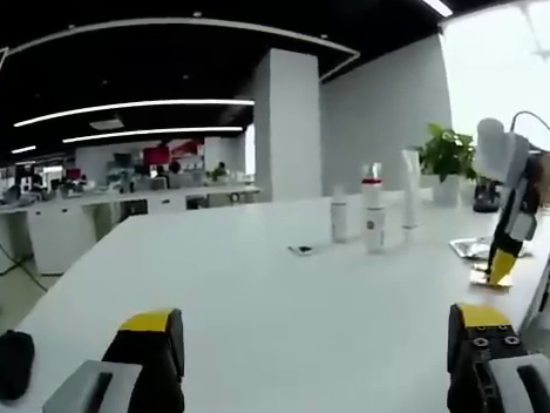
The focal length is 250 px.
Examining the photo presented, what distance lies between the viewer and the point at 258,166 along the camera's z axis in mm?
3314

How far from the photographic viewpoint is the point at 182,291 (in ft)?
1.05

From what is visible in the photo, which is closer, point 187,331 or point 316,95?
point 187,331

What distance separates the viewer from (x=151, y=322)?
0.09m

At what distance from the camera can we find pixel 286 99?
2897mm

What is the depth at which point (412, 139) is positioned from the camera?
246.0cm

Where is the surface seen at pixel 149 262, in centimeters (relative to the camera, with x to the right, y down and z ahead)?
(-24.9, 10.9, 43.5)

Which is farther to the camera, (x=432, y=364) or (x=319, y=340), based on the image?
(x=319, y=340)

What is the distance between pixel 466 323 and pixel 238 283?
0.31 meters

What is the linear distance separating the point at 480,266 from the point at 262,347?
338mm

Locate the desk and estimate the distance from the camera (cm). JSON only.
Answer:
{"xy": [275, 312], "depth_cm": 26.3}

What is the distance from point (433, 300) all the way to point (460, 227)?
1.381 ft

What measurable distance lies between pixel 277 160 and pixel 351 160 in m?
1.28

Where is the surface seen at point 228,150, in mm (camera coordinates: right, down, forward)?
(-1073, -1233, 5428)

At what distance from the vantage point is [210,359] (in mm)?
184

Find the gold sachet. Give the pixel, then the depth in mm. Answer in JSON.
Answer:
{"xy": [481, 278], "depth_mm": 244}

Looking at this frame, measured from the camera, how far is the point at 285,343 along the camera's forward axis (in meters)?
0.21

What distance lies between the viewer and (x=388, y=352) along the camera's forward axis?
17.1 centimetres

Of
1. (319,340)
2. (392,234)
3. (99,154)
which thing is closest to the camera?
(319,340)
